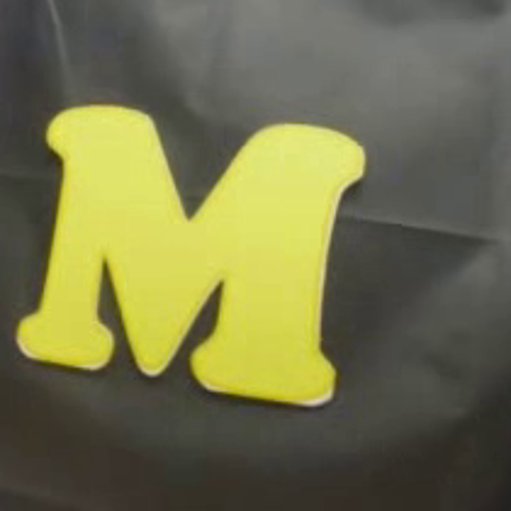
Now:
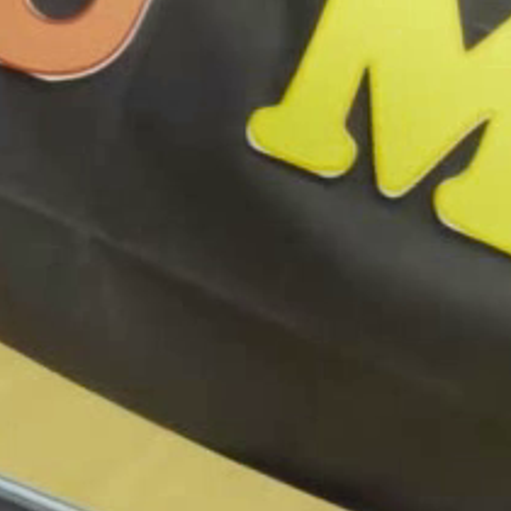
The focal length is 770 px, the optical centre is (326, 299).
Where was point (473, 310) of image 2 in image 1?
[261, 461]
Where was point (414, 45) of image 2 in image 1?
[140, 228]
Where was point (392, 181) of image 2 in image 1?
[151, 360]
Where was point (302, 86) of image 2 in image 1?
[54, 290]
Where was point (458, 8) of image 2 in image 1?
[173, 181]
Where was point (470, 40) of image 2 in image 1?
[190, 208]
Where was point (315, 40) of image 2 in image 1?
[56, 244]
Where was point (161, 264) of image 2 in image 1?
out of view
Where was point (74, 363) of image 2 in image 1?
out of view
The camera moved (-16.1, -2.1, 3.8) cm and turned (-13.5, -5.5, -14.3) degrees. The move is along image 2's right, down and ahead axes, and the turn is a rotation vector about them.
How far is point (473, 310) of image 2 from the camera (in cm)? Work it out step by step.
Same point in image 1: (261, 461)
Lens distortion: too large to triangulate
Depth ≈ 79.7 cm
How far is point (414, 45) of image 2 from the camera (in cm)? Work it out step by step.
Same point in image 1: (140, 228)
Lens distortion: too large to triangulate
Depth ≈ 76.8 cm
